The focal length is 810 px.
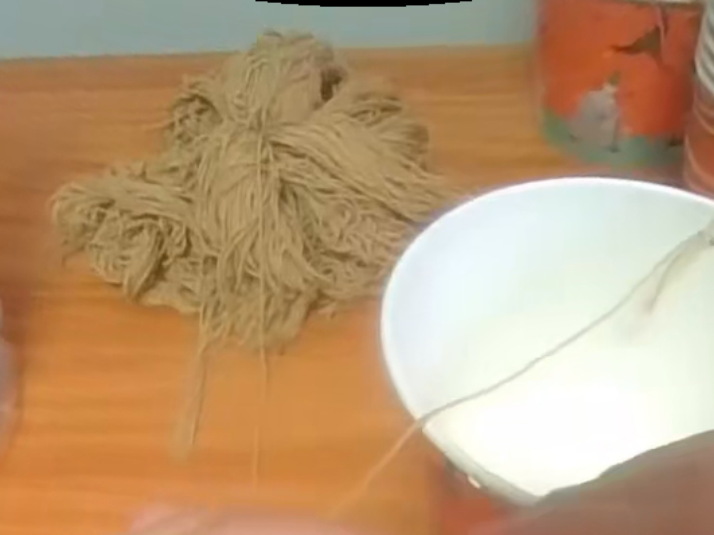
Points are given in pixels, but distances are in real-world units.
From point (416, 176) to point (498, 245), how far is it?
17.3cm

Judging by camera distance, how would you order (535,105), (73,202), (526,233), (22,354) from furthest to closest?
1. (535,105)
2. (73,202)
3. (22,354)
4. (526,233)

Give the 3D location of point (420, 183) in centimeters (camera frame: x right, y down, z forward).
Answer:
(3.8, -5.1, 49.2)

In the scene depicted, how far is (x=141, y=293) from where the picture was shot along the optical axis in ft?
1.606

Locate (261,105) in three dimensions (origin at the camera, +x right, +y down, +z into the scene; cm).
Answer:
(-5.8, -9.9, 49.1)

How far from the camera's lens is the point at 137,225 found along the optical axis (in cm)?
49.0

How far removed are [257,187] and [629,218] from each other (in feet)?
0.683

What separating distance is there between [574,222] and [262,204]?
0.186 meters

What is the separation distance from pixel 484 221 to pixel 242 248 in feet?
0.552

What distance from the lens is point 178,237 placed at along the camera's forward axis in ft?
1.600

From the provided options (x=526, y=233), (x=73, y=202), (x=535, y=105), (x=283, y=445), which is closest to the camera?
(x=526, y=233)

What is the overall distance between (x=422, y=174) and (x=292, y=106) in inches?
3.63

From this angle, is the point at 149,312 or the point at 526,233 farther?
the point at 149,312

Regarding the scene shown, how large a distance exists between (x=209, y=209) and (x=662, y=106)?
29.8 centimetres

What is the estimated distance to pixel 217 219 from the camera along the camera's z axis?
1.537 ft

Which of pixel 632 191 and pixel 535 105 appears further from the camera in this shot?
pixel 535 105

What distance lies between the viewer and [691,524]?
0.149 m

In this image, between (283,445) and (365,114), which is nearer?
(283,445)

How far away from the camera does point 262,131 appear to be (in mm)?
489

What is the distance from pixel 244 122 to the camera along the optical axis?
1.586 feet

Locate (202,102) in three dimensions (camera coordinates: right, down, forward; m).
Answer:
(-0.110, -0.117, 0.573)

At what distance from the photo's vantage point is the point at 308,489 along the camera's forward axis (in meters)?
0.391

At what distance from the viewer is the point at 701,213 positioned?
33.1cm
